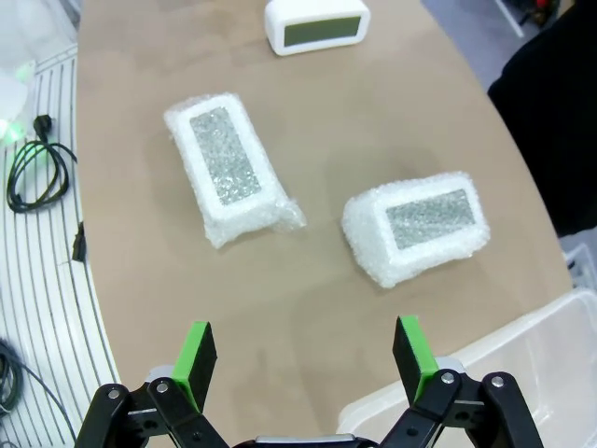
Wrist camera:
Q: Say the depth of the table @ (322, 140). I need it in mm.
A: 400 mm
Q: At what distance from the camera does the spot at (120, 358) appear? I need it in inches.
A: 12.6 in
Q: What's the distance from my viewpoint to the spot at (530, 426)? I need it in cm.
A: 6.6 cm
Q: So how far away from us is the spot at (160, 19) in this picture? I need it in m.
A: 0.442 m
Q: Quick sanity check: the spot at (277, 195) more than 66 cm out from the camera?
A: No
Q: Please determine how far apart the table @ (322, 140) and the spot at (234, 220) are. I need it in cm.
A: 15.8 cm
